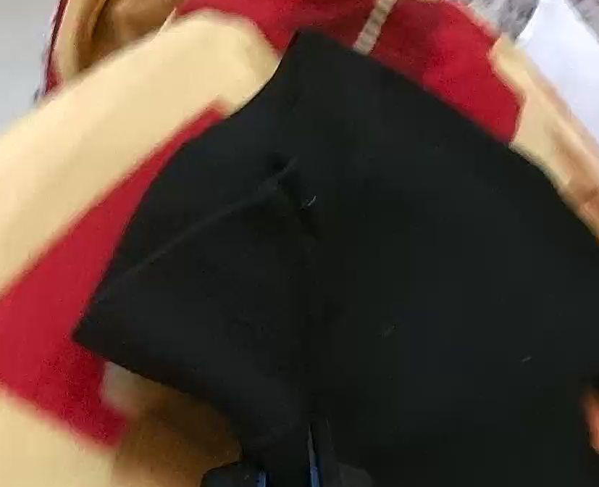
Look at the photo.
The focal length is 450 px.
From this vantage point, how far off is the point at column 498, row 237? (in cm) That's 23.2 cm.
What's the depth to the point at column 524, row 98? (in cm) Approximately 30.2 cm.
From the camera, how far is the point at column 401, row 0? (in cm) The point at column 401, row 0 sits about 28.0 cm away.
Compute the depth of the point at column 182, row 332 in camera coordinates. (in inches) Maybe 4.4 in.
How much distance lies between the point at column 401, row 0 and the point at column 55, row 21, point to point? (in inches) Estimated: 12.0 in.
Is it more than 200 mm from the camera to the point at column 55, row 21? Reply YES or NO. YES
